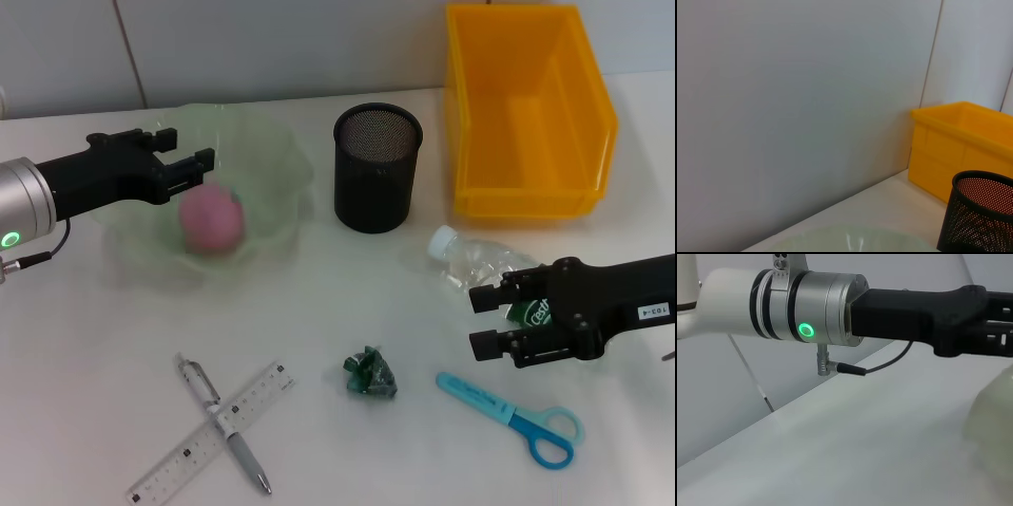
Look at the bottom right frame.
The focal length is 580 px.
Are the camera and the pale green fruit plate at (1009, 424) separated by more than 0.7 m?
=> no
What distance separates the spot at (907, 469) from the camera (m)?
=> ~0.558 m
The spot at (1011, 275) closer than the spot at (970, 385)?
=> no
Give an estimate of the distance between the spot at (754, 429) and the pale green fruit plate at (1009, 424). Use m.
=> ~0.448 m
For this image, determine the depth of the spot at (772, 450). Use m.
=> ~0.743 m
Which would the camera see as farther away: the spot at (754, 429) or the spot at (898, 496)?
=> the spot at (754, 429)
